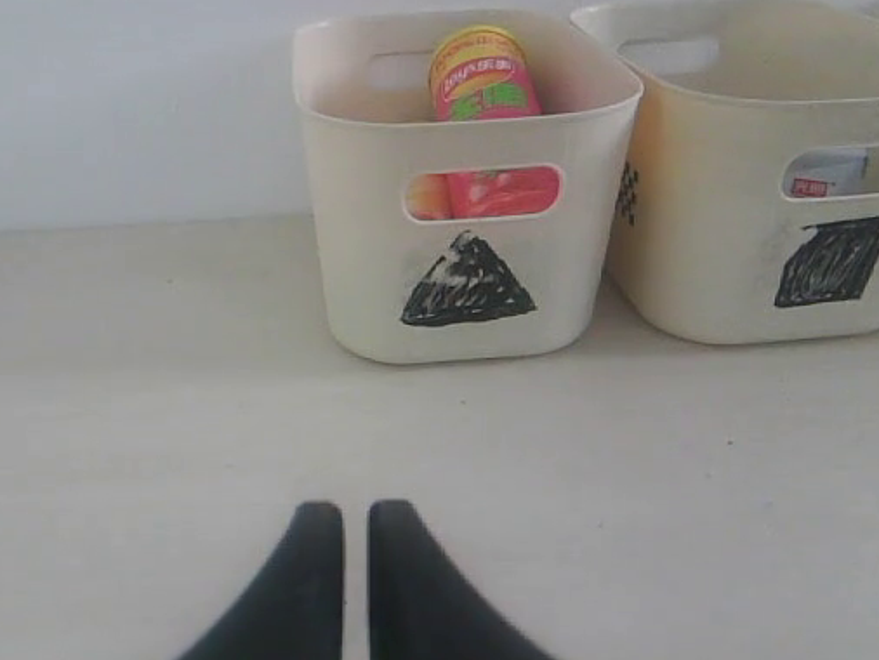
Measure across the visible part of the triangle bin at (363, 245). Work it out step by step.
Real span: about 15.6 cm
Opposite edges: (311, 195), (620, 176)
Span in the image = sqrt((620 - 311)^2 + (195 - 176)^2) = 310 px
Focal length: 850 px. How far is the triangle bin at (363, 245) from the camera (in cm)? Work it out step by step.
Distance from the camera = focal length * real span / span in the image = 850 * 15.6 / 310 = 42.8 cm
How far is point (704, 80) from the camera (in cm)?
64.2
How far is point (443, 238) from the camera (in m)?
0.432
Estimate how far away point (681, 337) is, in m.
0.490
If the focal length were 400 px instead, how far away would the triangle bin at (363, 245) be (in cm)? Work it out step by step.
Distance from the camera = focal length * real span / span in the image = 400 * 15.6 / 310 = 20.1 cm
